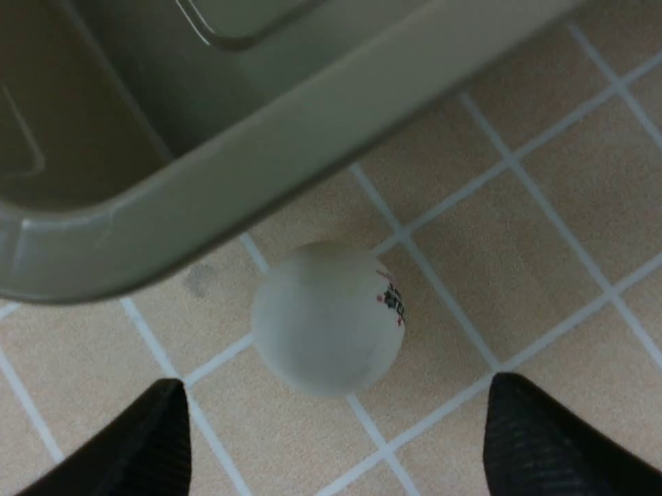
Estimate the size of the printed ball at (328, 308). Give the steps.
True span: about 3.8 cm
Edges: (328, 241), (328, 397)
Apparent span = 397 - 241 = 156 px
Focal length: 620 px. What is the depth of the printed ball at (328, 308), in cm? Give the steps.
Distance = focal length * true span / apparent span = 620 * 3.8 / 156 = 15.1 cm
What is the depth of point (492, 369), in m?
0.18
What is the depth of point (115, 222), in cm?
9.4
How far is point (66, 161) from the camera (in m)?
0.14
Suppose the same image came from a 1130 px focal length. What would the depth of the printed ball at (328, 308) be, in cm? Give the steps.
Distance = focal length * true span / apparent span = 1130 * 3.8 / 156 = 27.5 cm
